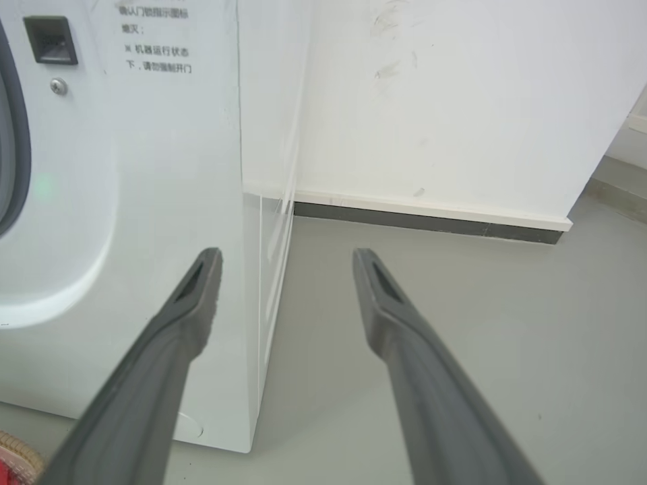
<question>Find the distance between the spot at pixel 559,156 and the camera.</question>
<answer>77.1 centimeters.</answer>
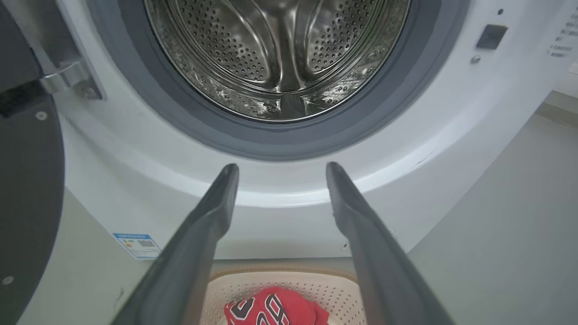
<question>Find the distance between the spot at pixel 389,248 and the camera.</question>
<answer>6.4 centimeters.</answer>
